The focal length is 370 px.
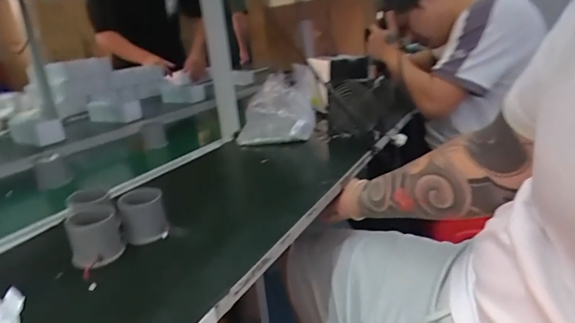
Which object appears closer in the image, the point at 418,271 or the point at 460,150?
the point at 460,150

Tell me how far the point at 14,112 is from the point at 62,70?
18.7 centimetres

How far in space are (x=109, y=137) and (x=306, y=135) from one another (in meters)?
0.550

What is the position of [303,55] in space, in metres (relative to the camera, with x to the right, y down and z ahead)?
(0.075, -0.481, 1.694)

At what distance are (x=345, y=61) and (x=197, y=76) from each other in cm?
130.9

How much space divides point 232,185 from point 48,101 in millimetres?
859

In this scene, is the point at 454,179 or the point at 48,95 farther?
the point at 48,95

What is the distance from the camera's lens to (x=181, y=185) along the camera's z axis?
0.712m

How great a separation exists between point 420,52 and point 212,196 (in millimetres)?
829

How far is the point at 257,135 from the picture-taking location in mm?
816

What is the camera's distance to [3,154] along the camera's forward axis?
108.8cm

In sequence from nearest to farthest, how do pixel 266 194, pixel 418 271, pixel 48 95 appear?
pixel 418 271, pixel 266 194, pixel 48 95

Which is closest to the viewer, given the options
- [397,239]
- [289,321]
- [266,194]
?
[397,239]

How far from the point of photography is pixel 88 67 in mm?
1320

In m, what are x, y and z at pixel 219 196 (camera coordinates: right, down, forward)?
(-0.137, 0.069, 0.750)

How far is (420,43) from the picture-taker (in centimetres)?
116.5

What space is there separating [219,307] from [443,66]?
2.724ft

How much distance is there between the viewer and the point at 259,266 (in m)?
0.424

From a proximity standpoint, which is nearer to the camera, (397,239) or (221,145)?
(397,239)

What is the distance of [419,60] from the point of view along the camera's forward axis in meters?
1.231

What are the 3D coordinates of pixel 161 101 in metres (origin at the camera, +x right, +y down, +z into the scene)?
(-0.477, -0.229, 1.418)

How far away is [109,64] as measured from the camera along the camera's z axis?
1.323 metres

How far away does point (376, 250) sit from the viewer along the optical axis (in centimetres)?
58.3
